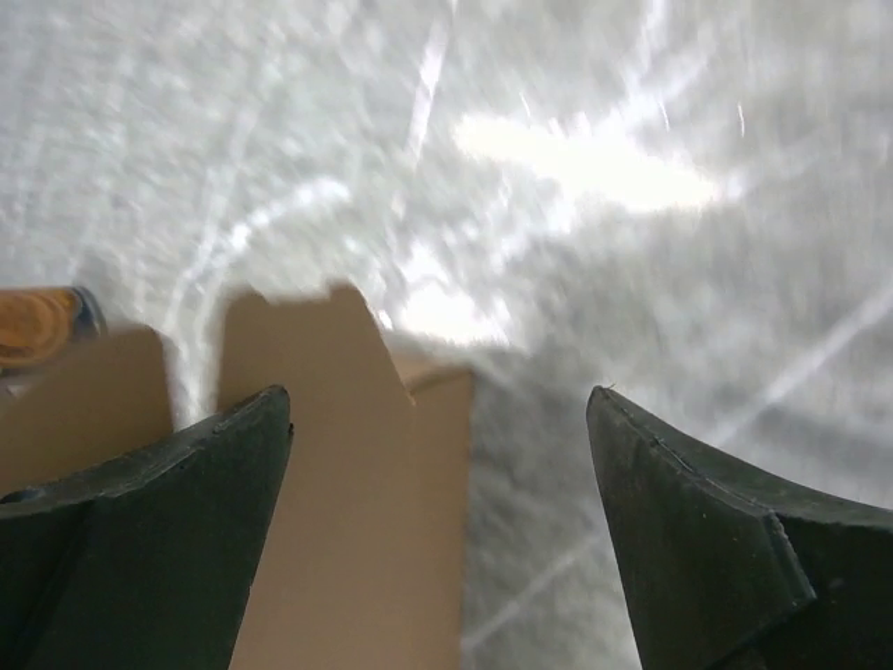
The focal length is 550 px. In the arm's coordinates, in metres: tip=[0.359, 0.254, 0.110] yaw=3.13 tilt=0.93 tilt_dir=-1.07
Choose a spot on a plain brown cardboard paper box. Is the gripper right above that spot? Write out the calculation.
Plain brown cardboard paper box: pixel (395, 485)
Where the gripper would land: (571, 357)
Offset right in the image ≈ -0.044 m
Offset up in the image ≈ -0.045 m
Image right, in the arm's axes = (cos(yaw), sin(yaw)) = (cos(3.13), sin(3.13)) = (-1.000, 0.012)
Image up, in the arm's axes = (-sin(yaw), cos(yaw)) = (-0.012, -1.000)
Move = offset right * image right + offset up * image up = -0.044 * (-1.000, 0.012) + (-0.045) * (-0.012, -1.000) = (0.045, 0.044) m
Target = tip + move = (0.359, 0.254) + (0.045, 0.044) = (0.404, 0.298) m
Distance to move = sqrt(0.045^2 + 0.044^2) = 0.063 m
Lined up (within 0.02 m)? 0.063 >= 0.02, so no
